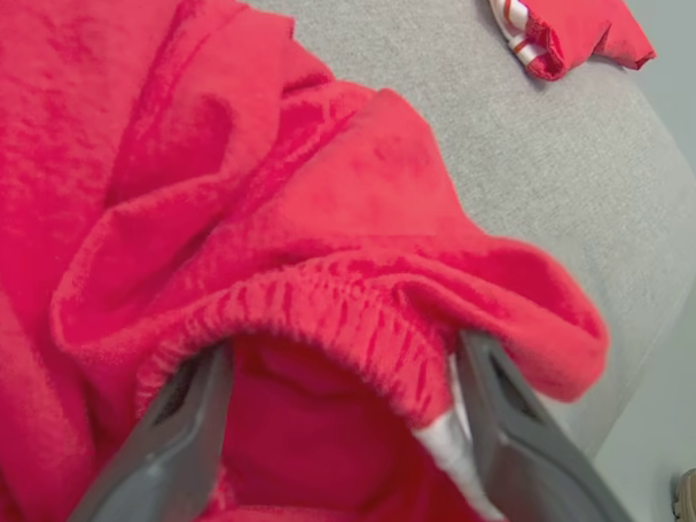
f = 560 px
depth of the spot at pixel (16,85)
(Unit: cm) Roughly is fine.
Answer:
11
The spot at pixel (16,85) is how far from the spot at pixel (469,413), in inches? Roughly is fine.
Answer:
4
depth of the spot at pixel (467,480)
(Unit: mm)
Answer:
89
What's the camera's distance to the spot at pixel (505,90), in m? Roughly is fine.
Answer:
0.31
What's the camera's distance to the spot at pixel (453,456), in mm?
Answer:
89
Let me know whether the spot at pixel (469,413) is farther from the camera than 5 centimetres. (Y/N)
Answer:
Y
